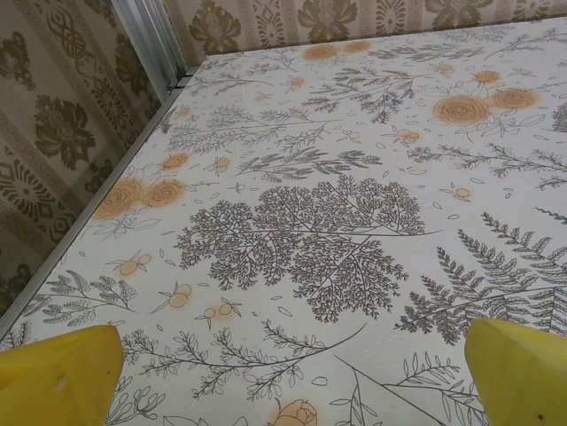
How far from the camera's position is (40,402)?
0.209 ft

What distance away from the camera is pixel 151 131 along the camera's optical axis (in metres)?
0.34

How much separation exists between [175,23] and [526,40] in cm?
39.5

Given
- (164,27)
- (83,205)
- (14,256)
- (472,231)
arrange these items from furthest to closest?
1. (164,27)
2. (83,205)
3. (14,256)
4. (472,231)

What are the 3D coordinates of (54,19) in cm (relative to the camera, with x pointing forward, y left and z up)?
(32.3, 22.0, 18.3)

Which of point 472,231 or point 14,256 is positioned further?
point 14,256

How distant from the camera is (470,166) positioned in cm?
22.8

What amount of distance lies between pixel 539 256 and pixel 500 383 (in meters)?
0.13

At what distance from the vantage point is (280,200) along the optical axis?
239 mm

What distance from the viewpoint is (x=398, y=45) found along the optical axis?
1.200 feet

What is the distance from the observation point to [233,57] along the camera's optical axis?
0.42 m

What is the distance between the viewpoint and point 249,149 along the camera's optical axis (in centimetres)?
28.6

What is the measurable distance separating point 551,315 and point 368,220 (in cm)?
10.0

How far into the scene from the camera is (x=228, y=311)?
0.19 meters

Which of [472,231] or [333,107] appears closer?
[472,231]

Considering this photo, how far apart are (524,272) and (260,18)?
39.0 cm

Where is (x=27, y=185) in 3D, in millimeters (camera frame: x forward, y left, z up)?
(300, 227, 25)

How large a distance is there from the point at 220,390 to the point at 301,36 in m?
0.40

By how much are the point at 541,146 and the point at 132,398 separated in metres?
0.29

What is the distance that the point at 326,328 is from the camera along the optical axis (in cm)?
17.1

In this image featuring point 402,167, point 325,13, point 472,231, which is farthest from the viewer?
point 325,13

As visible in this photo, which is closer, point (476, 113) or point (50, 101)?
point (476, 113)

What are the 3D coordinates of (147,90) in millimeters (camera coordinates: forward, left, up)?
(452, 184, 163)
